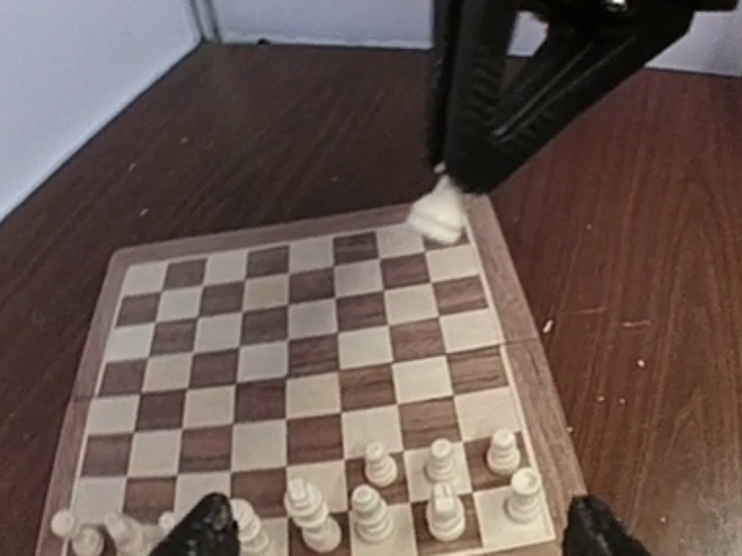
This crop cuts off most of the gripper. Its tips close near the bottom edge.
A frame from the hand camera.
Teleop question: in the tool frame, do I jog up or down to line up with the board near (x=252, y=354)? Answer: down
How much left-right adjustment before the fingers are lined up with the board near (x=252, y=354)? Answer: 3.5 inches left
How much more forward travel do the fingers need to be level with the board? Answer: 9.5 inches
